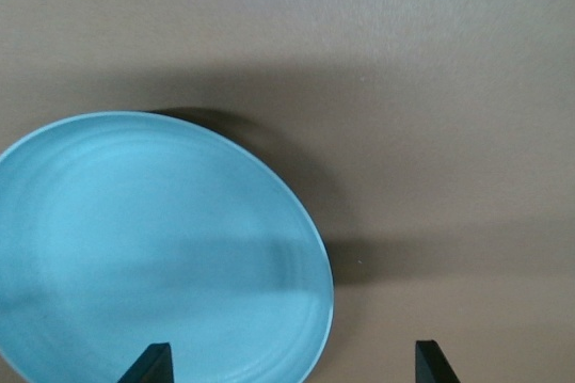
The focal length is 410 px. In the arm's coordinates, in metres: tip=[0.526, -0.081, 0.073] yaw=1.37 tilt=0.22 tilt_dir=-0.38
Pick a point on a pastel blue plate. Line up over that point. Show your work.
Pastel blue plate: at (133, 232)
Spot straight below the gripper: (307, 258)
Error right in the picture ≈ -0.101 m
Error up in the picture ≈ 0.014 m
Picture right, in the arm's axes = (cos(yaw), sin(yaw)) = (cos(1.37), sin(1.37)) = (0.199, 0.980)
Picture up, in the arm's axes = (-sin(yaw), cos(yaw)) = (-0.980, 0.199)
Move = error right × picture right + error up × picture up = -0.101 × (0.199, 0.980) + 0.014 × (-0.980, 0.199) = (-0.034, -0.096) m
Goal = tip + move = (0.526, -0.081) + (-0.034, -0.096) = (0.492, -0.177) m
Distance to move = √((-0.034)² + (-0.096)²) = 0.102 m
Lined up before moving (within 0.02 m)? 0.102 ≥ 0.02, so no
